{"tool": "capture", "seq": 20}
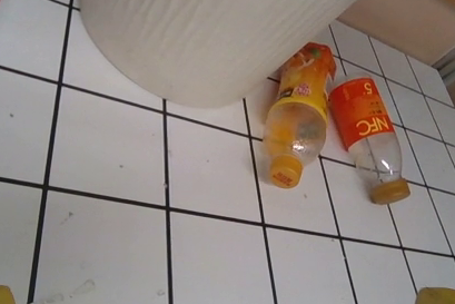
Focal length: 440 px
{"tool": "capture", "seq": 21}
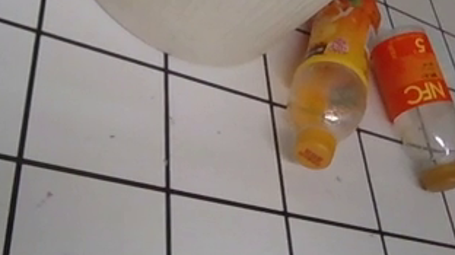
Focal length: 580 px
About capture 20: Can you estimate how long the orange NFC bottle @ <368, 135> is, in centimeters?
15.2
